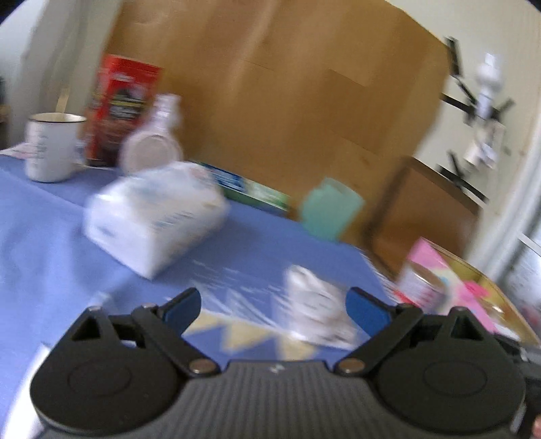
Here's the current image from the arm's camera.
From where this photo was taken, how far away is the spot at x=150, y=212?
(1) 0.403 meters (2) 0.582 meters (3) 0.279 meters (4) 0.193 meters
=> 4
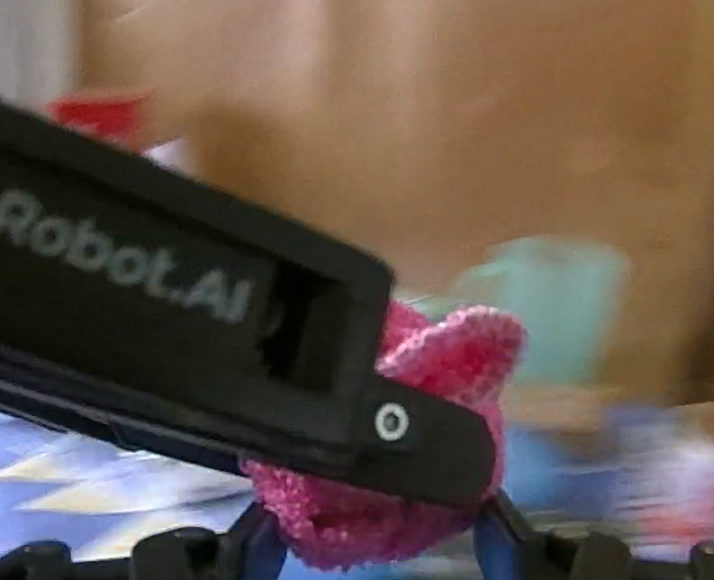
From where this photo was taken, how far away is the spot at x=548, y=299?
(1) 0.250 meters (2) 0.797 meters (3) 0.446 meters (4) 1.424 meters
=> 3
